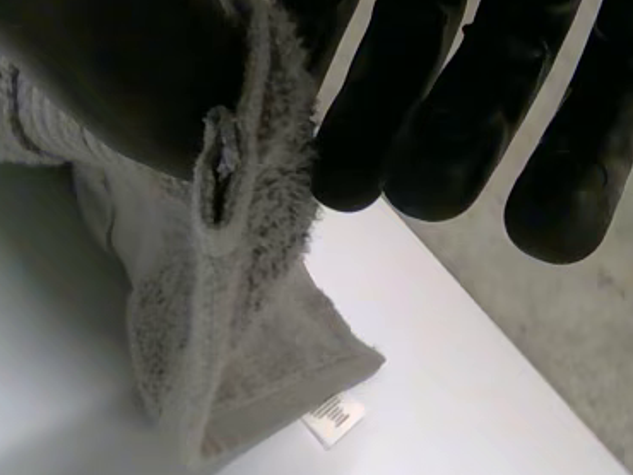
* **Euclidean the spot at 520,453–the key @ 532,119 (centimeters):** not in view
* **greater camera distance (the spot at 455,296, the small white label):** spot at 455,296
